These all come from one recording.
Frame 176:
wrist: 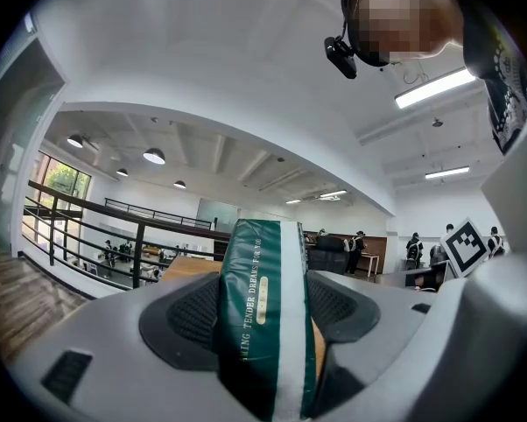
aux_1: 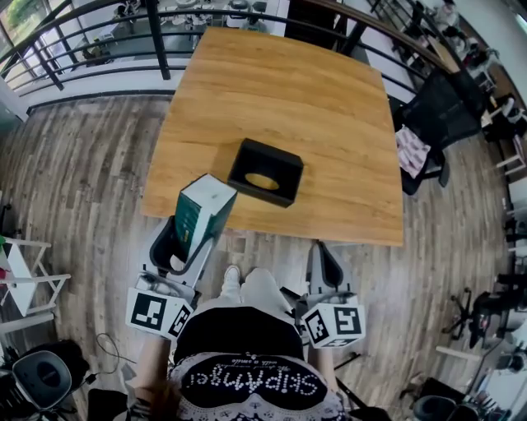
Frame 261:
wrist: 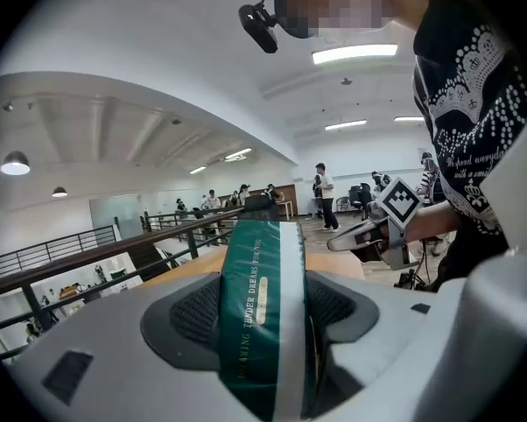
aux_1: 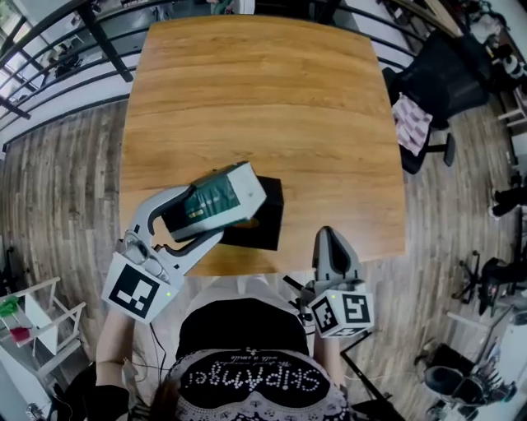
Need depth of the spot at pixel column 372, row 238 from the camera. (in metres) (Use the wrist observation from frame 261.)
0.19 meters
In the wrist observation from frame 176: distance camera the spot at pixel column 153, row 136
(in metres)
3.40 meters
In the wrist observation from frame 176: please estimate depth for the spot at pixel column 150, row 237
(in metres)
4.57 meters
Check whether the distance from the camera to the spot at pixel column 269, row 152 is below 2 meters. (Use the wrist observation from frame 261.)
No
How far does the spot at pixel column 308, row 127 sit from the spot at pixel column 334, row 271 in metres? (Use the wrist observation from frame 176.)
2.05 meters
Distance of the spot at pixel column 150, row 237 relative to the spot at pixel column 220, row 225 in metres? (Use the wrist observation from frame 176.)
3.24 meters
